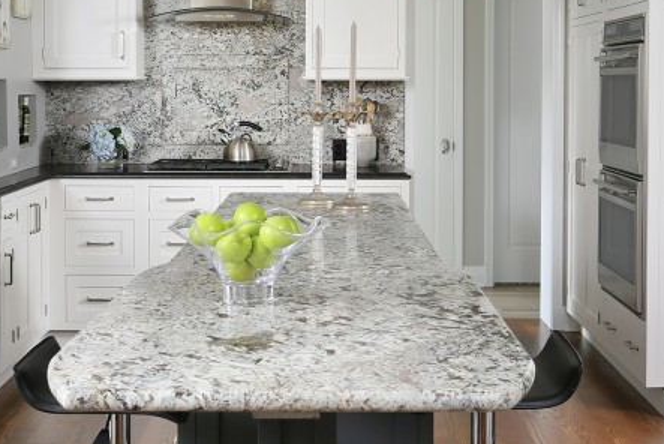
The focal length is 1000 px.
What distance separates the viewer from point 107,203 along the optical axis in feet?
17.3

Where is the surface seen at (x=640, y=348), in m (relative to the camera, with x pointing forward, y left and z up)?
(4.43, -1.33, -0.54)

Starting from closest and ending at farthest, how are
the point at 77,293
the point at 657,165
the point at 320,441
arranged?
the point at 320,441 < the point at 657,165 < the point at 77,293

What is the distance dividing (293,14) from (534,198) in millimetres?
2246

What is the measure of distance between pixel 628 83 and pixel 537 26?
7.73ft

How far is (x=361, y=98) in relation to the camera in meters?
5.66

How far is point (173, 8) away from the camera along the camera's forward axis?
565 centimetres

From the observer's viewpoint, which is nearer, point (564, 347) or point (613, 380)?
point (564, 347)

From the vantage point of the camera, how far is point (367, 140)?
570 cm

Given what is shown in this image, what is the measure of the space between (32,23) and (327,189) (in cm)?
187

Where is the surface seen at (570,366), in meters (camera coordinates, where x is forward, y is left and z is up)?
(2.12, -0.49, -0.30)

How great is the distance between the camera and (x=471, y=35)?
658 cm

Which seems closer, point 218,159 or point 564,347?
point 564,347

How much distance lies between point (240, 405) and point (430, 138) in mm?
5401

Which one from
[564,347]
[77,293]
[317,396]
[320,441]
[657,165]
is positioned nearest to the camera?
[317,396]

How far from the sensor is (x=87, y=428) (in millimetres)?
4081

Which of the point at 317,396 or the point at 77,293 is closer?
the point at 317,396

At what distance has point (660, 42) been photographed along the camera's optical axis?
4192mm

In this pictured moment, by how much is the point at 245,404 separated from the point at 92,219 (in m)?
4.06

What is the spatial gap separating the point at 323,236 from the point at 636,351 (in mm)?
2176

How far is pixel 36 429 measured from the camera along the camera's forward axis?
4.10 metres

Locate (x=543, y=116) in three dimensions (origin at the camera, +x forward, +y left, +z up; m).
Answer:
(5.81, -1.22, 0.62)

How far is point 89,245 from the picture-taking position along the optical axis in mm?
5319
